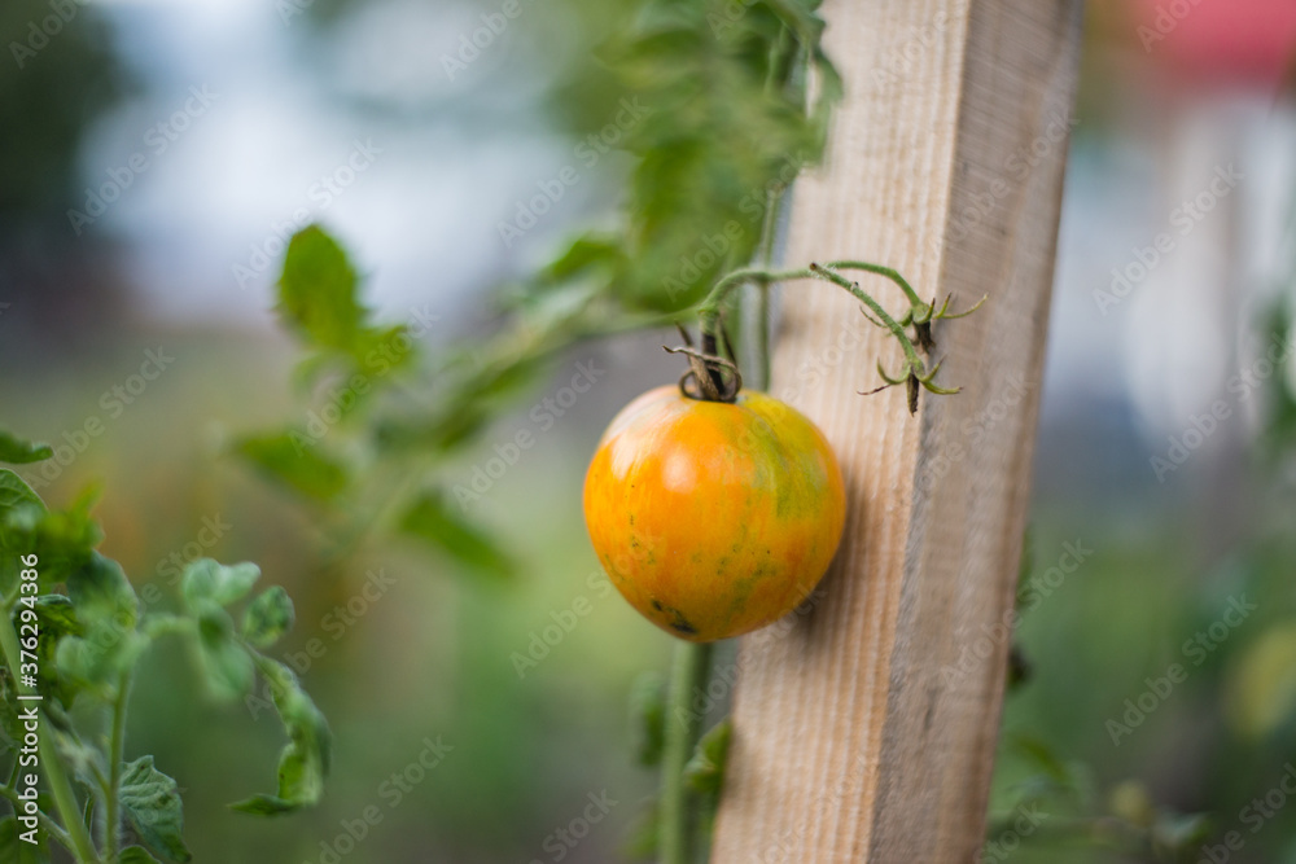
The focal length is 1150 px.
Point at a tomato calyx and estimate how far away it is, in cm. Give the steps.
Pixel: (708, 369)
Edge pixels: (681, 327), (731, 403)
Apparent span = sqrt((731 - 681)^2 + (403 - 327)^2) = 91 px
True span ≈ 2.0 cm
Depth = focal length * true span / apparent span = 1150 * 2.0 / 91 = 25.3 cm
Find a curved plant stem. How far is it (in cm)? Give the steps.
Pixel: (809, 272)
Edge pixels: (713, 288), (915, 295)
Apparent span = sqrt((915 - 713)^2 + (295 - 288)^2) = 202 px
True span ≈ 4.3 cm
Depth = focal length * true span / apparent span = 1150 * 4.3 / 202 = 24.5 cm
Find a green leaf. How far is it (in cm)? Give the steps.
Pixel: (298, 749)
Edge pixels: (292, 811), (296, 675)
Apparent span = sqrt((296 - 292)^2 + (811 - 675)^2) = 136 px
True span ≈ 2.6 cm
Depth = focal length * true span / apparent span = 1150 * 2.6 / 136 = 22.0 cm
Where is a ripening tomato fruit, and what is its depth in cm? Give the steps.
Pixel: (714, 511)
Edge pixels: (585, 479), (839, 539)
Apparent span = sqrt((839 - 585)^2 + (539 - 479)^2) = 261 px
True span ≈ 5.4 cm
Depth = focal length * true span / apparent span = 1150 * 5.4 / 261 = 23.8 cm
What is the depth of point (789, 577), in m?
0.24
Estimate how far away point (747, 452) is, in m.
0.23
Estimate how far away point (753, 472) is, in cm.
23.3
